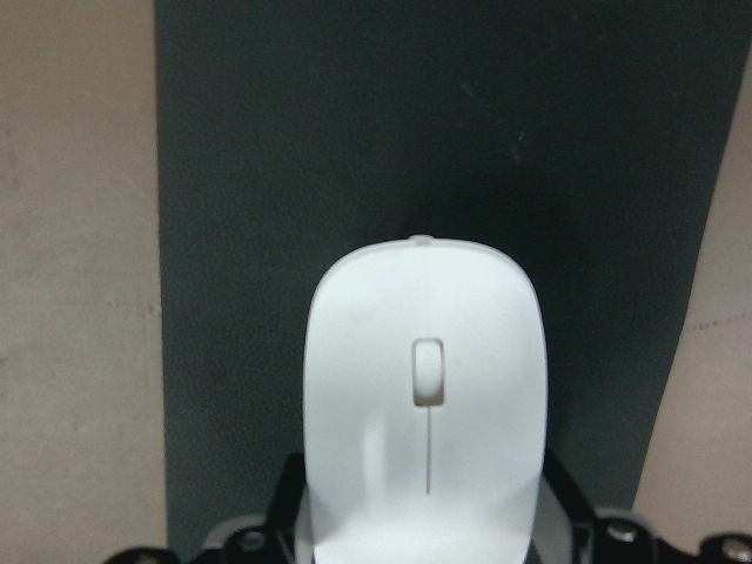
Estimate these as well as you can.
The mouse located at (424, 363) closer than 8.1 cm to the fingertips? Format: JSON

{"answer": true}

